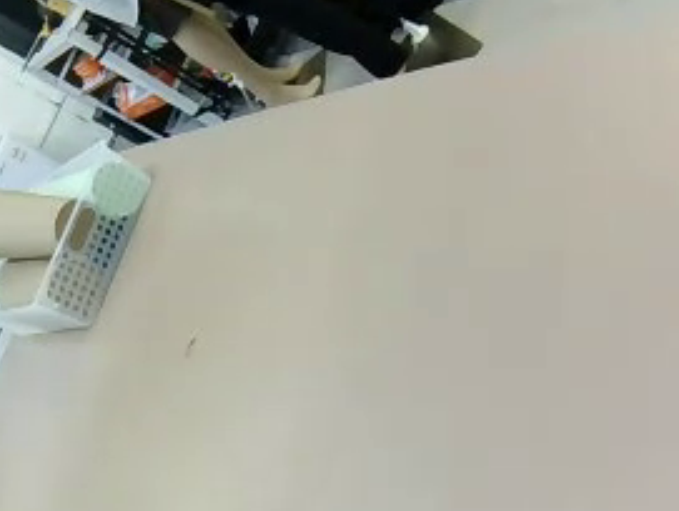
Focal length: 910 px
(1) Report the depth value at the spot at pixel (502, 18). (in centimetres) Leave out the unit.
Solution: 226.5
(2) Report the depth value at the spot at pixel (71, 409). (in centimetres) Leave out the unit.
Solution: 89.6
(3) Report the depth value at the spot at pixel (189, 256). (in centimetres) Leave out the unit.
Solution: 83.9
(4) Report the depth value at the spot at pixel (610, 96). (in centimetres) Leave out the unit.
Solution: 48.7
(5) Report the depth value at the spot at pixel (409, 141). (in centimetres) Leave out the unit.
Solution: 62.7
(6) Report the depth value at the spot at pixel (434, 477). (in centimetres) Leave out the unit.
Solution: 45.6
